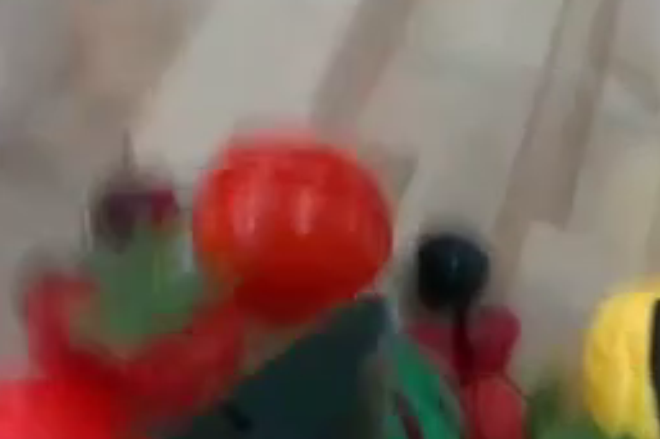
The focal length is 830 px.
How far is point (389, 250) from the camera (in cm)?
22.8
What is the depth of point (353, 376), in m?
0.081
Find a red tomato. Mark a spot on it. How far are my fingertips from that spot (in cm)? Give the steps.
Where the fingertips would meet: at (523, 333), depth ~ 11.0 cm
Red tomato: at (291, 222), depth ~ 20.8 cm
Ahead = object depth - fingertip depth = 20.8 - 11.0 = 9.8 cm
Right of the fingertips ~ -4.9 cm
Down from the fingertips ~ -1.0 cm
Distance = sqrt(ahead**2 + right**2 + down**2) = sqrt(9.8**2 + (-4.9)**2 + (-1.0)**2) = 11.0 cm
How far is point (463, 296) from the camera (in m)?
0.252
